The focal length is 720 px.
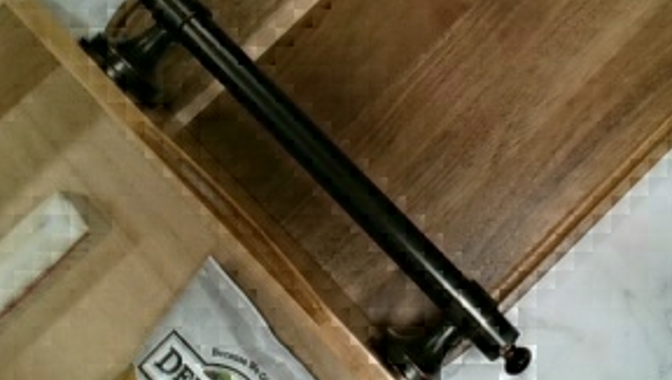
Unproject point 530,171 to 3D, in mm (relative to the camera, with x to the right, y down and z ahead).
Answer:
(120, -11, 435)

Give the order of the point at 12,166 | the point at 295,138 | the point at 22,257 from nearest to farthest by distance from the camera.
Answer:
the point at 295,138
the point at 22,257
the point at 12,166

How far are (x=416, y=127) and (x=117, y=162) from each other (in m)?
0.183

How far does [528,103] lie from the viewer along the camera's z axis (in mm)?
438

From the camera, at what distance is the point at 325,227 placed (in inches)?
17.67

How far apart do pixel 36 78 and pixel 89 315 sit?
0.146 meters

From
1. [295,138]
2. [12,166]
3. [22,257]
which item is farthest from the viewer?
[12,166]

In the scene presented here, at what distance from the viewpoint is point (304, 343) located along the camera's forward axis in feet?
1.347

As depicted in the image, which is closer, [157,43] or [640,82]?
[157,43]

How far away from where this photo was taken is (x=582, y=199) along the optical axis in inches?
16.92

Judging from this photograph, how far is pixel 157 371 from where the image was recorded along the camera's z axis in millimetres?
408

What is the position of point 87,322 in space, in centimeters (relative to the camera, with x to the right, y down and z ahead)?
(-14.4, 7.7, 44.5)

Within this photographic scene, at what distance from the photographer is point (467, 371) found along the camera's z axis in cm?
44.6

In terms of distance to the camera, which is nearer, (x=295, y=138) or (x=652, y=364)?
(x=295, y=138)

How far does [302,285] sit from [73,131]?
19.4cm

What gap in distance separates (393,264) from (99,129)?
19.7 cm

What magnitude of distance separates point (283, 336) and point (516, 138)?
183mm

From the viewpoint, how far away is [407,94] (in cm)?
44.9

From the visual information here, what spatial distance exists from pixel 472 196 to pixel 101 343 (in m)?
0.235

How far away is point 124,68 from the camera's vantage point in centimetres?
38.2

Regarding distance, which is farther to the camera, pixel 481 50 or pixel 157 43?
pixel 481 50

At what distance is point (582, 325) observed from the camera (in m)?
0.437

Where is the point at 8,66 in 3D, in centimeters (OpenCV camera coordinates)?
(-18.5, -7.1, 42.7)
